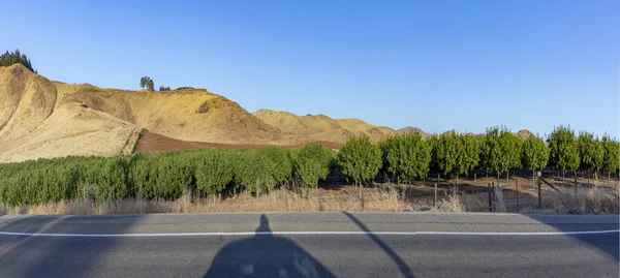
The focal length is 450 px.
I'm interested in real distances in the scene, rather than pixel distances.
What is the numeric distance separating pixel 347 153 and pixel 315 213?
19.6 m

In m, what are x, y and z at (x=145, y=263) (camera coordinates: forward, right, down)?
(6.26, -2.27, 1.71)

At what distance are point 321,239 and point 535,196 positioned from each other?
66.6ft

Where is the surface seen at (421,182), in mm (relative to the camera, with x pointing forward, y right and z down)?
(33750, 8242, 3220)

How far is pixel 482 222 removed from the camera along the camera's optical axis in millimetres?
8789

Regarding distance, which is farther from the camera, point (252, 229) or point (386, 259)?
point (252, 229)

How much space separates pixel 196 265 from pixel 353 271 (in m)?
2.09

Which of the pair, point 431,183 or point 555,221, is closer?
point 555,221

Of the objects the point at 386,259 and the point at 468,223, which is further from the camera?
the point at 468,223

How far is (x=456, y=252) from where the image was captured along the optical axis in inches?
259

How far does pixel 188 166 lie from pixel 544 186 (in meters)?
23.6

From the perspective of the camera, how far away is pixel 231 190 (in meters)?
28.3

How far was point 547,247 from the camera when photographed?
6.94 m

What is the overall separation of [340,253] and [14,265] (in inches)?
179

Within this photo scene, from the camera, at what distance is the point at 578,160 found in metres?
33.0

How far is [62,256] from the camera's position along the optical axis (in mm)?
6688

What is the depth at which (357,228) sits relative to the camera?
26.9 ft

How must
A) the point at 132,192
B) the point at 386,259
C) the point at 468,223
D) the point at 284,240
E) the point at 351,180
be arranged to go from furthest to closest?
the point at 351,180 > the point at 132,192 > the point at 468,223 > the point at 284,240 > the point at 386,259

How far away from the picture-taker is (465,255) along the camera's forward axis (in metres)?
6.41

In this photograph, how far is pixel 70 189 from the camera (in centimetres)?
1948

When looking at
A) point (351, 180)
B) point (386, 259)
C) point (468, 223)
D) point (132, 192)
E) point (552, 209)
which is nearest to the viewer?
point (386, 259)

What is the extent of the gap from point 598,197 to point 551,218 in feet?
13.4

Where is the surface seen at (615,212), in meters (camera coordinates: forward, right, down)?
(11.38, 7.64, 1.84)
